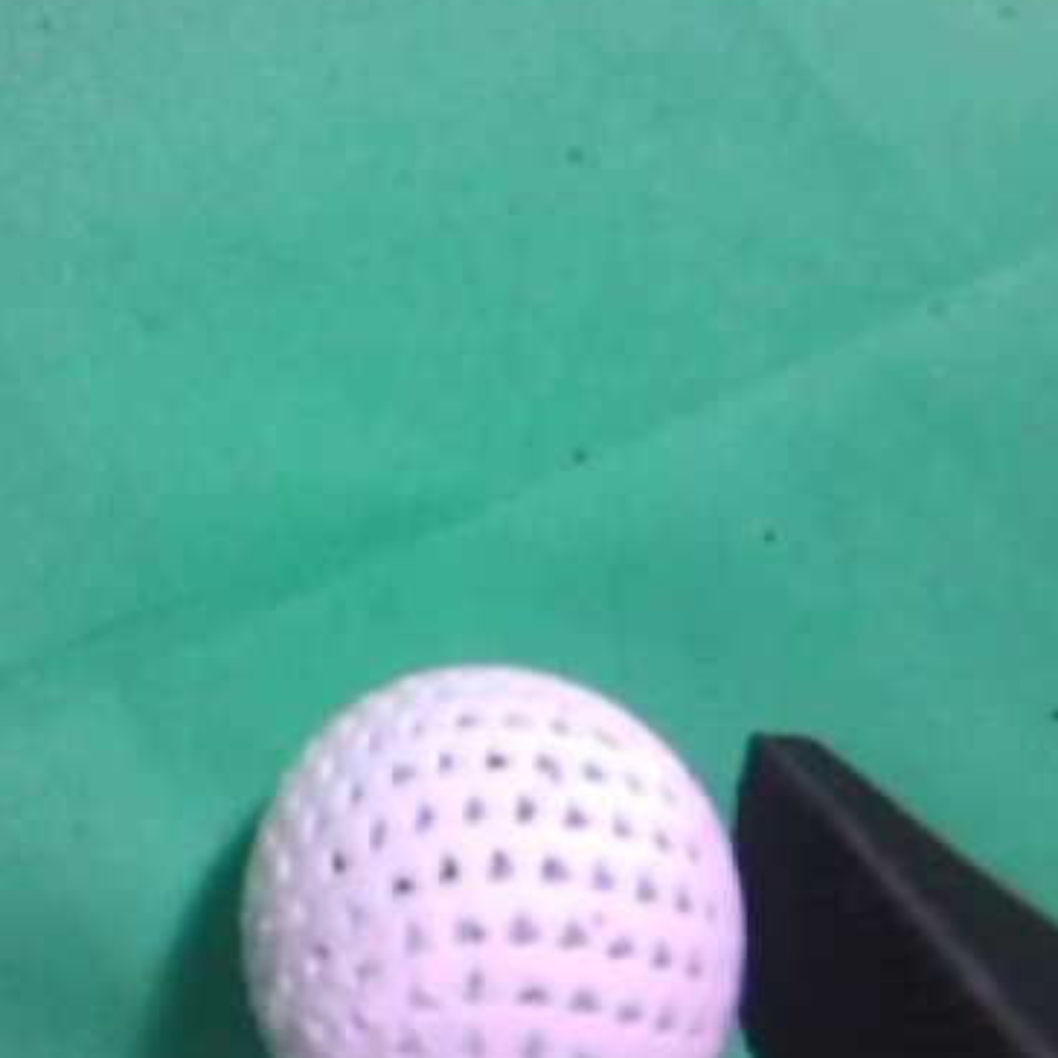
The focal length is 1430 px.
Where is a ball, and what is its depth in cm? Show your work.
Position in the image: (492, 931)
Edge pixels: (242, 933), (745, 933)
Size in pixels = 745 - 242 = 503 px
Actual size: about 3.8 cm
Depth = focal length * actual size / size in pixels = 1430 * 3.8 / 503 = 10.8 cm
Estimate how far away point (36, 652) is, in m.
0.141
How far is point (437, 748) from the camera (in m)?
0.106
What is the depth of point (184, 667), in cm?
14.1
